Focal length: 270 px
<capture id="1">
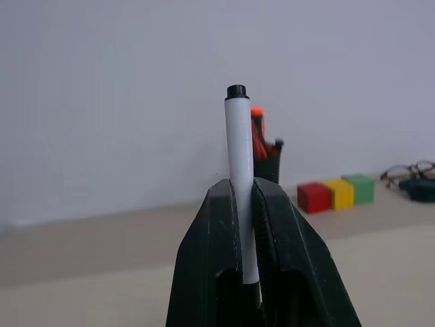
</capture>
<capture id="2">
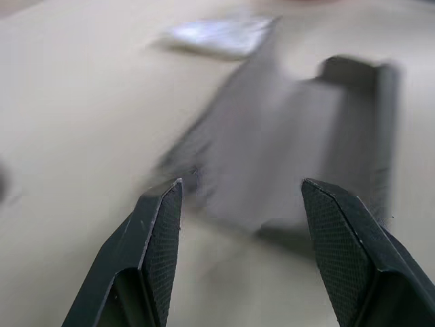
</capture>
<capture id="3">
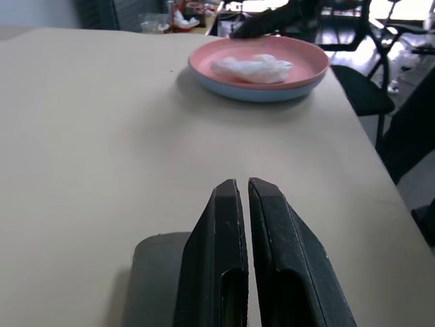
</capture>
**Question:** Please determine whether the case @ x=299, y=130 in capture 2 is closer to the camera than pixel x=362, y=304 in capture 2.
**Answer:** no

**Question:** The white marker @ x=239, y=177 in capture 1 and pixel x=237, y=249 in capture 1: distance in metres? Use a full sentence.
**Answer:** The segment joining the white marker @ x=239, y=177 in capture 1 and pixel x=237, y=249 in capture 1 has a length of 0.036 m.

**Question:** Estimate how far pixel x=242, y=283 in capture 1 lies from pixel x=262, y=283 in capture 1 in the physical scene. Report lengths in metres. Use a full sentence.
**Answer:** The distance separating pixel x=262, y=283 in capture 1 and pixel x=242, y=283 in capture 1 is roughly 0.013 m.

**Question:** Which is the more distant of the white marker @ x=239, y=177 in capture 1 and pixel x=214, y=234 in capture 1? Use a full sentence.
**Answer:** Of the white marker @ x=239, y=177 in capture 1 and pixel x=214, y=234 in capture 1, the one farther from the camera is the white marker @ x=239, y=177 in capture 1.

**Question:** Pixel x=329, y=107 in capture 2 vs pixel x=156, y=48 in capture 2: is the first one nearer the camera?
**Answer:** yes

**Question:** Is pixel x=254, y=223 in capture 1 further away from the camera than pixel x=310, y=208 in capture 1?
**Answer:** no

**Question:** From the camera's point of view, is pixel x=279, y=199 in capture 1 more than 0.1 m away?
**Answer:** no

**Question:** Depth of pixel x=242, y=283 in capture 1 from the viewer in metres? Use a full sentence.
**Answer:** The estimated depth of pixel x=242, y=283 in capture 1 from the camera is 0.061 m.

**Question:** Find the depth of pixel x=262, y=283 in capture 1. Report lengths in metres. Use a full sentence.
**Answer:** By my estimate, pixel x=262, y=283 in capture 1 is 0.071 m from the camera.

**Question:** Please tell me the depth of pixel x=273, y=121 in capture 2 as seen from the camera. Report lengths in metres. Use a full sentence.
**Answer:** The depth at pixel x=273, y=121 in capture 2 is 0.192 m.

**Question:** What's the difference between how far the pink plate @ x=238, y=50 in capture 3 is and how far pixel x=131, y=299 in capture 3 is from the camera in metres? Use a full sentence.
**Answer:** From the camera, the pink plate @ x=238, y=50 in capture 3 is more distant than pixel x=131, y=299 in capture 3 by 0.290 m.

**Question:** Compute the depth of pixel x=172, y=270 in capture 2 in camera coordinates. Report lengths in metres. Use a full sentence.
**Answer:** The depth at pixel x=172, y=270 in capture 2 is 0.080 m.

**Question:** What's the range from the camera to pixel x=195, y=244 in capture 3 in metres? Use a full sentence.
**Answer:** Relative to the camera, pixel x=195, y=244 in capture 3 sits at a depth of 0.067 m.

